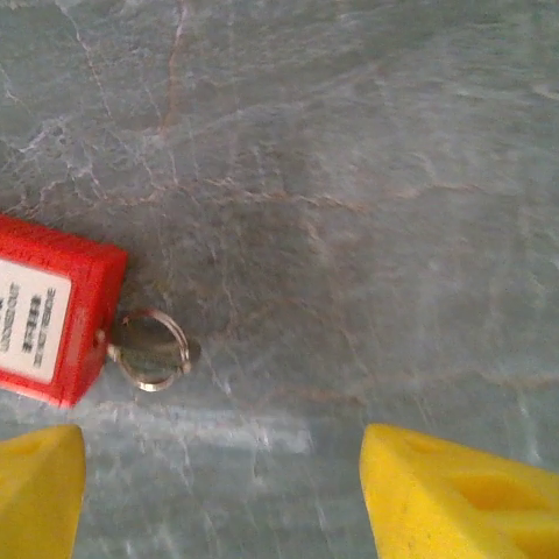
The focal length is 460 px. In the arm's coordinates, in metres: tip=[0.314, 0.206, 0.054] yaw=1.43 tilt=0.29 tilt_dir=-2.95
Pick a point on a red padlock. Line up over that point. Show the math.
Red padlock: at (15, 296)
Going straight down, the gripper lands at: (235, 377)
Offset right in the picture ≈ -0.050 m
Offset up in the picture ≈ 0.028 m
Picture right, in the arm's axes = (cos(yaw), sin(yaw)) = (cos(1.43), sin(1.43)) = (0.140, 0.990)
Picture up, in the arm's axes = (-sin(yaw), cos(yaw)) = (-0.990, 0.140)
Move = offset right * picture right + offset up * picture up = -0.050 * (0.140, 0.990) + 0.028 * (-0.990, 0.140) = (-0.035, -0.046) m
Target = tip + move = (0.314, 0.206) + (-0.035, -0.046) = (0.279, 0.160) m
Distance to move = sqrt((-0.035)^2 + (-0.046)^2) = 0.058 m
Lined up before moving (within 0.02 m)? 0.058 >= 0.02, so no
